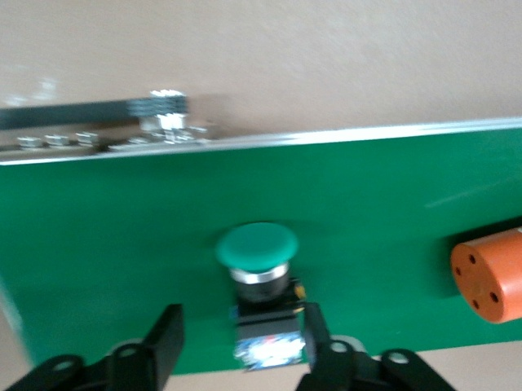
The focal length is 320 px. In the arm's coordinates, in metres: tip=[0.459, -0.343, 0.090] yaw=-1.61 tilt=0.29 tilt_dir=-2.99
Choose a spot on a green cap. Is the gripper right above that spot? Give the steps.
Green cap: pixel (254, 248)
Spot straight below the gripper: (243, 312)
Gap right in the image ≈ 0.008 m
Gap up in the image ≈ 0.031 m
Image right, in the arm's axes = (cos(yaw), sin(yaw)) = (cos(-1.61), sin(-1.61)) = (-0.039, -0.999)
Image up, in the arm's axes = (-sin(yaw), cos(yaw)) = (0.999, -0.039)
Move = gap right × image right + gap up × image up = 0.008 × (-0.039, -0.999) + 0.031 × (0.999, -0.039) = (0.031, -0.009) m
Target = tip + move = (0.459, -0.343) + (0.031, -0.009) = (0.490, -0.352) m
Length of the move = √(0.031² + (-0.009)²) = 0.032 m
Lined up (within 0.02 m)? 0.032 ≥ 0.02, so no
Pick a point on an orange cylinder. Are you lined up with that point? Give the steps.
Orange cylinder: pixel (486, 264)
Spot straight below the gripper: (243, 312)
Gap right in the image ≈ 0.127 m
Gap up in the image ≈ 0.024 m
Image right, in the arm's axes = (cos(yaw), sin(yaw)) = (cos(-1.61), sin(-1.61)) = (-0.039, -0.999)
Image up, in the arm's axes = (-sin(yaw), cos(yaw)) = (0.999, -0.039)
Move = gap right × image right + gap up × image up = 0.127 × (-0.039, -0.999) + 0.024 × (0.999, -0.039) = (0.019, -0.128) m
Target = tip + move = (0.459, -0.343) + (0.019, -0.128) = (0.478, -0.471) m
Length of the move = √(0.019² + (-0.128)²) = 0.129 m
Lined up (within 0.02 m)? 0.129 ≥ 0.02, so no
